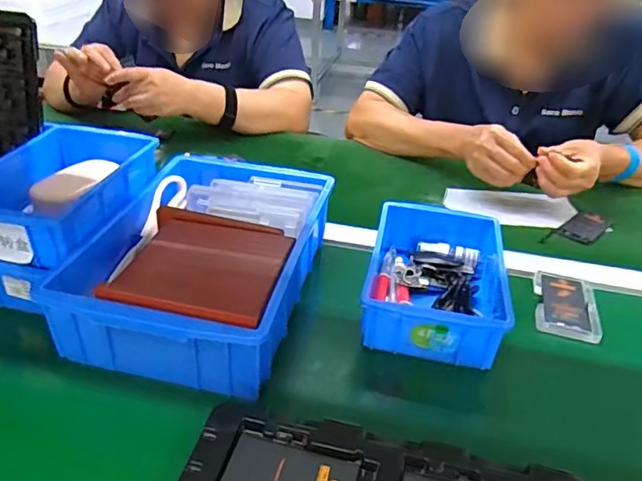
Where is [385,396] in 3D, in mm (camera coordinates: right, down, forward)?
(59, 144, 486)

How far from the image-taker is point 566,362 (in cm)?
55.2

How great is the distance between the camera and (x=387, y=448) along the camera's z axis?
0.38 m

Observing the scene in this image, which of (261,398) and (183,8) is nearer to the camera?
(261,398)

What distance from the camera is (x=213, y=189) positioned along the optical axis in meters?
0.61

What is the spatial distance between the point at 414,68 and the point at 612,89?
1.161 ft

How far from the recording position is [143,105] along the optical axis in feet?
2.78

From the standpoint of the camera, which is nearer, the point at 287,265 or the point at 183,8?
the point at 287,265

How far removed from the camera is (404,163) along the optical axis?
0.91 meters

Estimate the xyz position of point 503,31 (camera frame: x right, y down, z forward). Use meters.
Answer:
(0.326, -0.375, 0.945)

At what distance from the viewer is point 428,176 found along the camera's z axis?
0.87m

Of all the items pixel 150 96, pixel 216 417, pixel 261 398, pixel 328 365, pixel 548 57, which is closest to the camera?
pixel 216 417

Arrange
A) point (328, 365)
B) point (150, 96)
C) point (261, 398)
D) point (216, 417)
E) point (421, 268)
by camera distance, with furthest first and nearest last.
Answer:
point (150, 96)
point (421, 268)
point (328, 365)
point (261, 398)
point (216, 417)

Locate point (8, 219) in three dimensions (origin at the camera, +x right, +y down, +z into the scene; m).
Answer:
(-0.284, -0.019, 0.469)

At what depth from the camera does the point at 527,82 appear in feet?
3.13

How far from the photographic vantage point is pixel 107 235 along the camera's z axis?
1.751 ft

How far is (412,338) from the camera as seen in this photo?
1.628ft

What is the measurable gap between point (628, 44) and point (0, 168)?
0.98 m

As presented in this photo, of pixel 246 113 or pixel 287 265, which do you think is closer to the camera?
pixel 287 265

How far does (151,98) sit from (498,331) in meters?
0.64

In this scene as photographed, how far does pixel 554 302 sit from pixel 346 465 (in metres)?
0.33

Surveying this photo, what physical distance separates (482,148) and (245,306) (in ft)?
1.47

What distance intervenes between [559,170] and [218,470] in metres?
0.59
